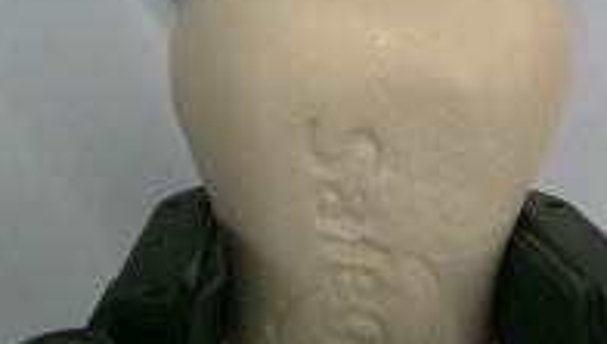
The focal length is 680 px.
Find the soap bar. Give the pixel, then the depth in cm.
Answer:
(370, 249), 8.1 cm

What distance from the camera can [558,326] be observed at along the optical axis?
76 millimetres

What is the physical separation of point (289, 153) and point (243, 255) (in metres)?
0.016

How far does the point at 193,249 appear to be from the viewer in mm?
82

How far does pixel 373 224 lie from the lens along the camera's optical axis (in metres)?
0.081

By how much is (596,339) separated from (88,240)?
0.523ft

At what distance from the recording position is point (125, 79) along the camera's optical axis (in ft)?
0.680

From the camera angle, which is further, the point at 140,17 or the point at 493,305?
the point at 140,17

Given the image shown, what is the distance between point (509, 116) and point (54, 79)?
16.3 centimetres

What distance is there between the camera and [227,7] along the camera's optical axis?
0.257ft

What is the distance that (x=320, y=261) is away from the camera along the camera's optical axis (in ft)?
0.270

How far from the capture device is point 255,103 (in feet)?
0.253

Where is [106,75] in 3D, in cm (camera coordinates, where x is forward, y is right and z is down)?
(20.7, -6.0, -2.9)

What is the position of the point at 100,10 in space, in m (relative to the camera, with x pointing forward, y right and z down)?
(0.210, -0.063, -0.050)

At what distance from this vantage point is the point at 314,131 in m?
0.077

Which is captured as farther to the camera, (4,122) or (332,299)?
(4,122)

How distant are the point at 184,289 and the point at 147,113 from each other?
0.141 meters

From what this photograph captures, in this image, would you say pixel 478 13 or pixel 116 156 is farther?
pixel 116 156
